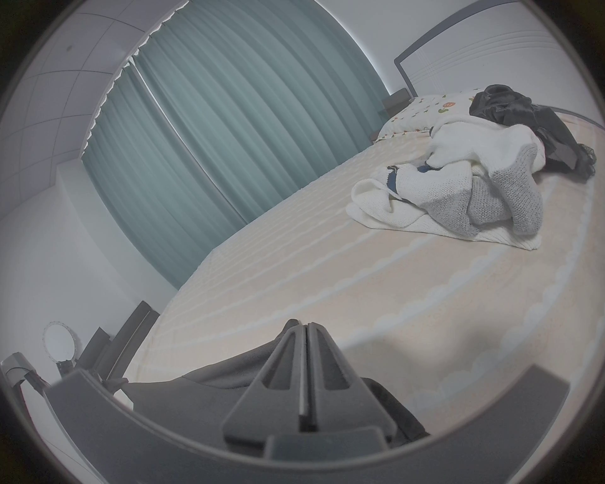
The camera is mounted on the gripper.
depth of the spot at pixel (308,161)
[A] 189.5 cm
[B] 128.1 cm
B
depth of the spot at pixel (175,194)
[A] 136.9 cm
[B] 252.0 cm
A
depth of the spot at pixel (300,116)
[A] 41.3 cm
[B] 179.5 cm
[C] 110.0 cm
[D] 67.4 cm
C
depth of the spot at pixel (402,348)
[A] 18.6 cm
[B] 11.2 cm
B
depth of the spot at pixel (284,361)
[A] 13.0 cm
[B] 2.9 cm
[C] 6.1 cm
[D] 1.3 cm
C
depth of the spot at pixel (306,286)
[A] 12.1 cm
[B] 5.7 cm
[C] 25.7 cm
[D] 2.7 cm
C
